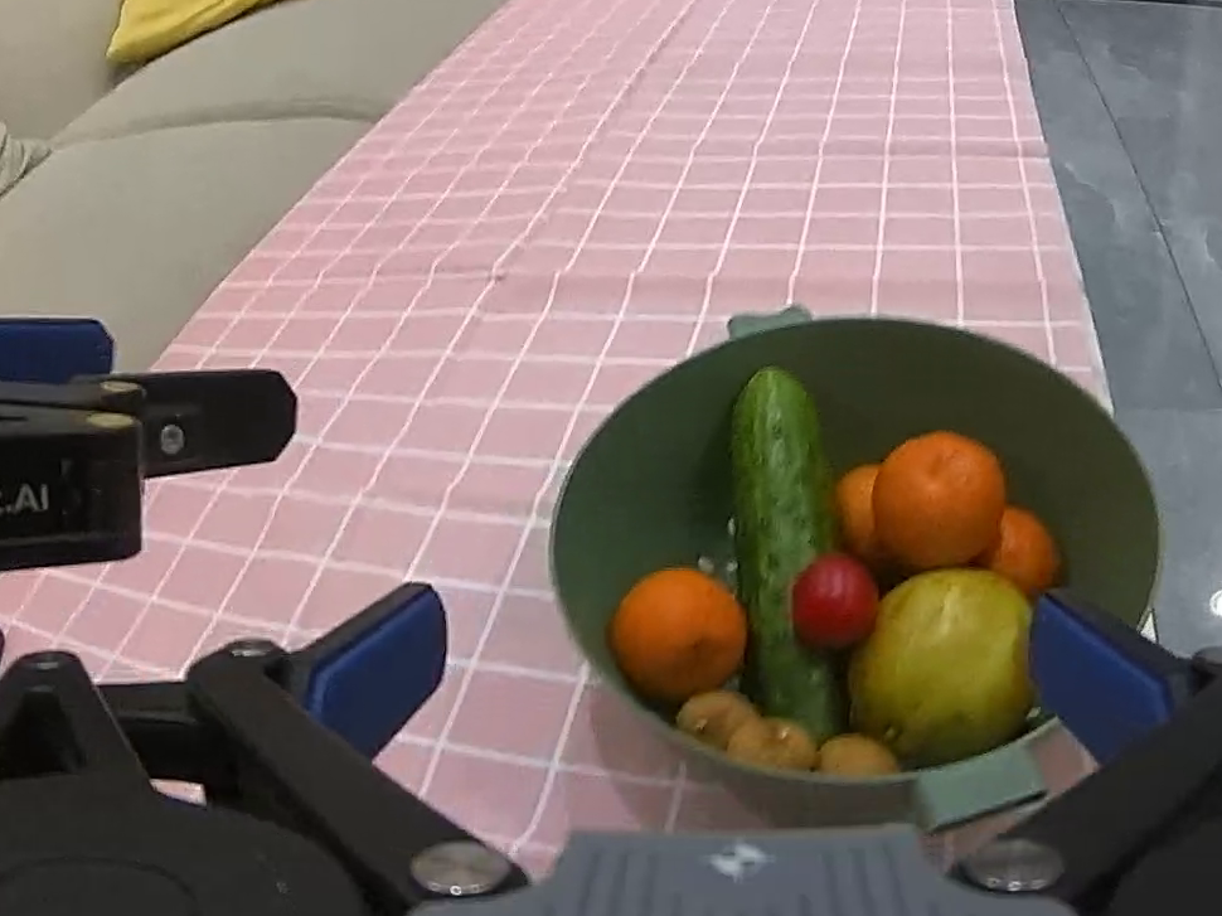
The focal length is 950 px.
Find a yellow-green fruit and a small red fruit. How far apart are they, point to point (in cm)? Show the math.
Yellow-green fruit: pixel (945, 664), depth ≈ 26.8 cm
Small red fruit: pixel (834, 601), depth ≈ 28.7 cm
Gap in the image plane ≈ 3.6 cm
Depth gap = 28.7 − 26.8 = 1.9 cm
Distance = √(gap in the image plane² + depth gap²) = √(3.6² + 1.9²) = 4.1 cm
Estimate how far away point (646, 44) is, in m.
0.872
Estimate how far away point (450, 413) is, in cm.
47.3
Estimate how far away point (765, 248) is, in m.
0.565
